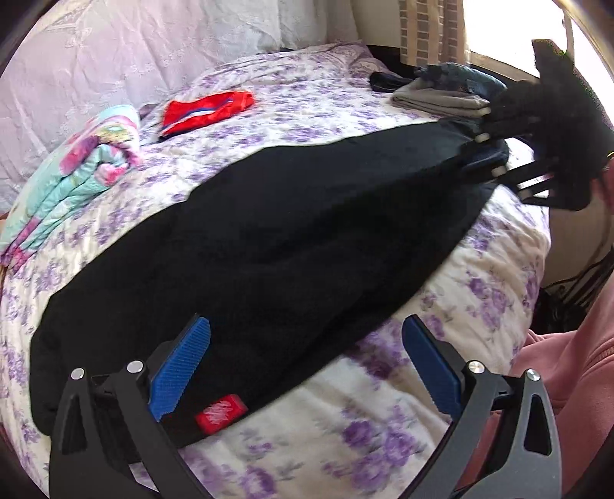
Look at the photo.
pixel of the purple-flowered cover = 384,403
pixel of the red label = 221,413
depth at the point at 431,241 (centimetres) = 16.9
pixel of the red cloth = 207,111
